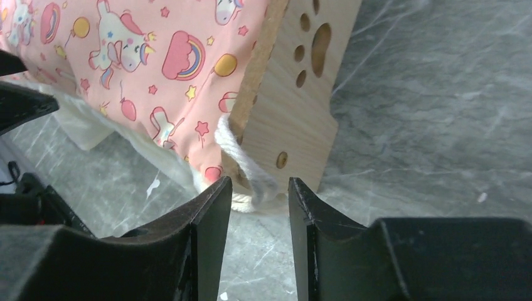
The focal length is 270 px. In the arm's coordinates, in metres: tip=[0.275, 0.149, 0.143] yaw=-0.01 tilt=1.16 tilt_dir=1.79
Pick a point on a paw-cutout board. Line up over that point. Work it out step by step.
Paw-cutout board: at (295, 120)
Where the gripper would land: (260, 183)
Gap right in the picture ≈ 0.008 m
Gap up in the picture ≈ 0.046 m
Picture right, in the arm's axes = (cos(yaw), sin(yaw)) = (cos(-0.01), sin(-0.01)) = (1.000, -0.010)
Picture up, in the arm's axes = (-sin(yaw), cos(yaw)) = (0.010, 1.000)
Move = gap right * picture right + gap up * picture up = 0.008 * (1.000, -0.010) + 0.046 * (0.010, 1.000) = (0.008, 0.046) m
Target = tip + move = (0.275, 0.149) + (0.008, 0.046) = (0.283, 0.195) m
Distance to move = sqrt(0.008^2 + 0.046^2) = 0.047 m
Lined up already (within 0.02 m)? 0.047 >= 0.02, so no
